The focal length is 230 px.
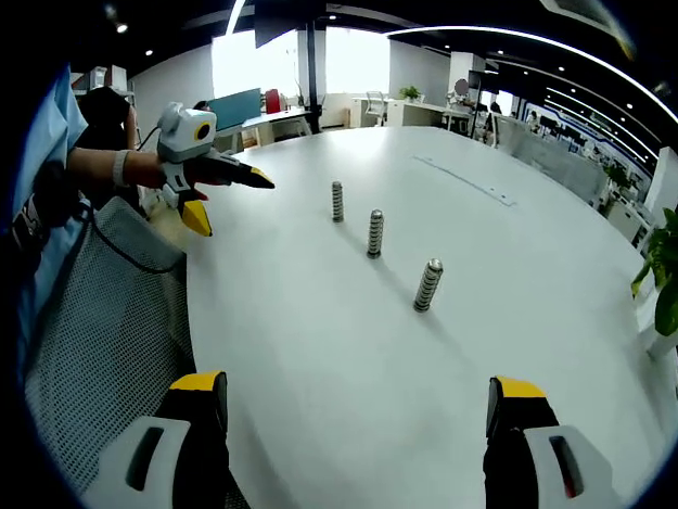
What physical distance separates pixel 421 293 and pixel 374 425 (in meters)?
0.124

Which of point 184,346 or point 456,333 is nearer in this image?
point 456,333

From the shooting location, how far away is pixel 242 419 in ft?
0.448

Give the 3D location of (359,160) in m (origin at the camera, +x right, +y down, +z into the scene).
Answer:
(0.050, -0.240, 0.547)

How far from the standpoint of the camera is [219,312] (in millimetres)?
218

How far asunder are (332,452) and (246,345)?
12.0cm

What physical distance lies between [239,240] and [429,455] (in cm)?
33.4

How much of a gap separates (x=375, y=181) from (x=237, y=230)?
275 mm

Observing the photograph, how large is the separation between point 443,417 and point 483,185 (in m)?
0.507

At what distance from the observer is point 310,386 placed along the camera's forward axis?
16.1 centimetres

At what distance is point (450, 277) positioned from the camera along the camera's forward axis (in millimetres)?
242

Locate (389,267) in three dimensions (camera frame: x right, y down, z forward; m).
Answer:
(0.058, 0.015, 0.258)

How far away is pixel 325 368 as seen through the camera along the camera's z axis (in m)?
0.173

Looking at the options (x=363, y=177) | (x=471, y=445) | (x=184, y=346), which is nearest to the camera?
(x=471, y=445)

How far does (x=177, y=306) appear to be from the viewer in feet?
0.798

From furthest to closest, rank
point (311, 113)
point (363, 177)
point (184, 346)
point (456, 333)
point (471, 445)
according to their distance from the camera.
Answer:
point (311, 113), point (363, 177), point (184, 346), point (456, 333), point (471, 445)

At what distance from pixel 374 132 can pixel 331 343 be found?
87.0 centimetres

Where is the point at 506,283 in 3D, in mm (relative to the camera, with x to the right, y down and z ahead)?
(206, 33, 228)

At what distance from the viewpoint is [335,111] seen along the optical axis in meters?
4.240

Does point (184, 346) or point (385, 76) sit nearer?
point (184, 346)

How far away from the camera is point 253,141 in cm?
389.9

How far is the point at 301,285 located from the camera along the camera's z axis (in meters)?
0.243

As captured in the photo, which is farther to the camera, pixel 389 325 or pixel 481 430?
pixel 389 325
